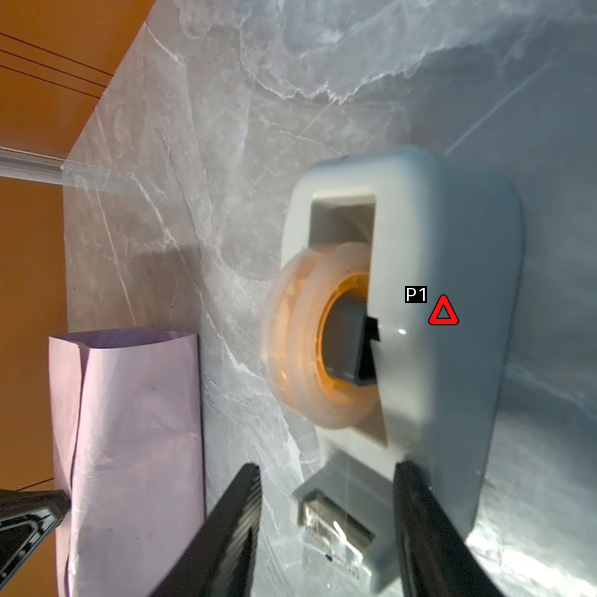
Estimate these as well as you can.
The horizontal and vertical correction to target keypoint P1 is 27 mm to the right and 49 mm up.
